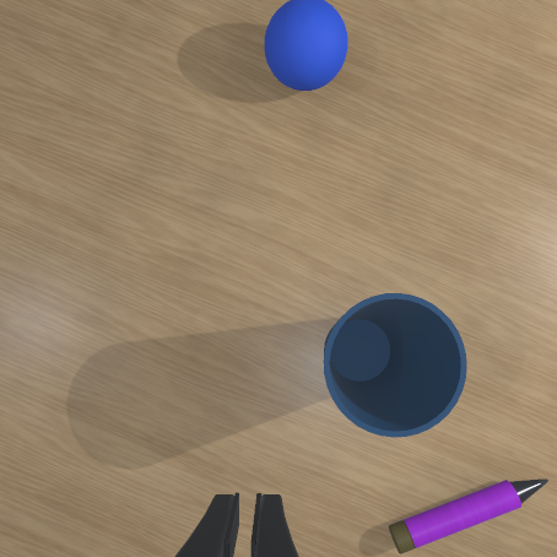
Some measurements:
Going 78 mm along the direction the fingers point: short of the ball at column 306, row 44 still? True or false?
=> True
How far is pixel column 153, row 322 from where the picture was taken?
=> Roughly 338 mm
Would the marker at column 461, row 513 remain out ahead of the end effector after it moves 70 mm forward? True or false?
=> True
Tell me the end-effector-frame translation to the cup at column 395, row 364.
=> 89 mm right, then 26 mm up, then 165 mm forward
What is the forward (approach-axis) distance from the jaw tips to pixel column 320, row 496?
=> Roughly 181 mm
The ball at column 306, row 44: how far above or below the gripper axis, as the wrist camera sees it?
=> 229 mm up
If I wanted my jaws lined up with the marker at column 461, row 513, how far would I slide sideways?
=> 133 mm right
